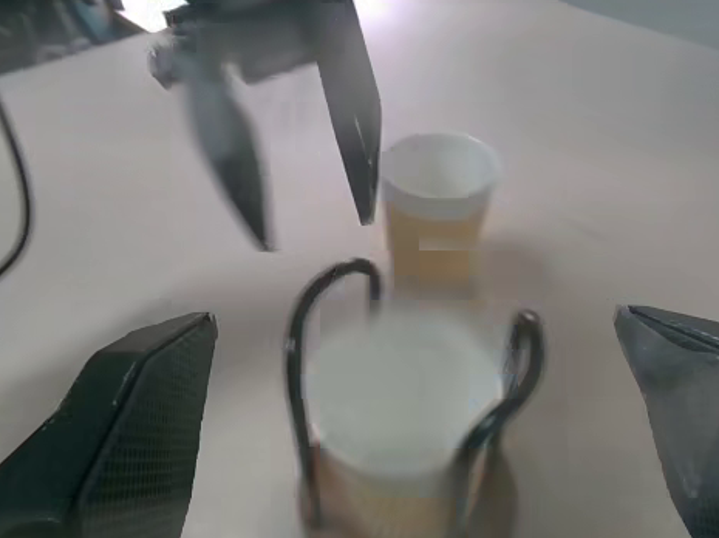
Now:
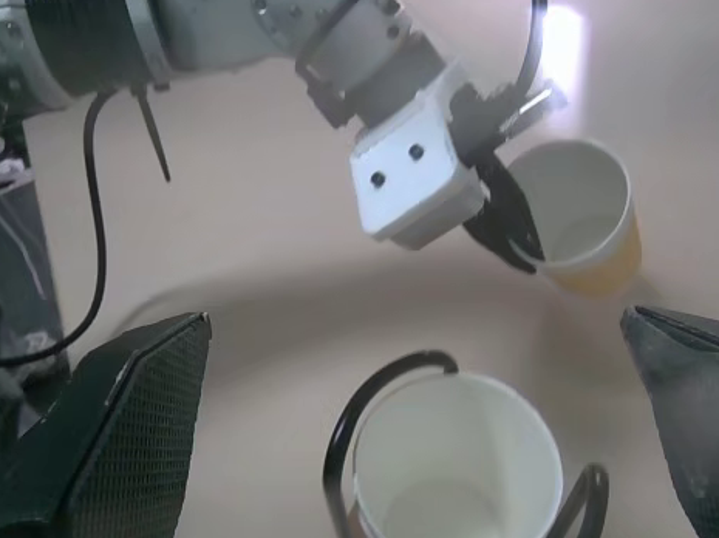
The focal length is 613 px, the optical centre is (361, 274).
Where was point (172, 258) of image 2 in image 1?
[50, 293]
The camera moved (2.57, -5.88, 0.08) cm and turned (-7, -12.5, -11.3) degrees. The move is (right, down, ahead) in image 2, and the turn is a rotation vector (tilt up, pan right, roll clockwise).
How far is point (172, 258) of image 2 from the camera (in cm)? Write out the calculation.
In image 1: (50, 293)
Lens distortion: small
Corrected for the turn = (50, 293) rotated by (7, 12.5, 11.3) degrees = (210, 175)
Shift in y = 175 - 258 = -83 px
Pixels from centre = 175 - 274 = -99 px
Depth = (focal length * move down - pixels from centre * move ahead) / shift = (613 * (-5.88) - (-99) * 0.08) / (-83) = (-3604.44 - (-7.92)) / (-83) = -3596.52 / (-83) = 43.3 cm
